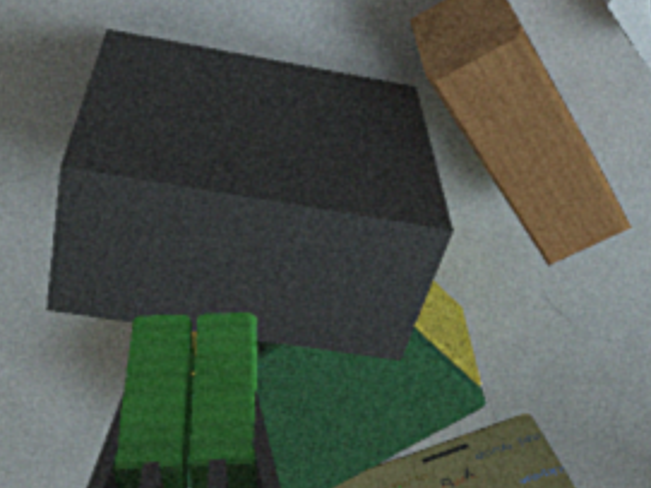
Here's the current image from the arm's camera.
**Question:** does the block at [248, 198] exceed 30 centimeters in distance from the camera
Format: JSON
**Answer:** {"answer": false}

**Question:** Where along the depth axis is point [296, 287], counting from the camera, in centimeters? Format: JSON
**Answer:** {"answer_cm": 19.9}

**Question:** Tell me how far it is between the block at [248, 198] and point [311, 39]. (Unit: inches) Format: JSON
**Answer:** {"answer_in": 2.4}

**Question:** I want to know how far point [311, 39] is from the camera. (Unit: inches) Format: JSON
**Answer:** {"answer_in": 8.9}

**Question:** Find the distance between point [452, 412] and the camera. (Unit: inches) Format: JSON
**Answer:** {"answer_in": 10.3}

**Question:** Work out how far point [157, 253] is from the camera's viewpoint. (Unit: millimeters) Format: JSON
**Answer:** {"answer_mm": 191}

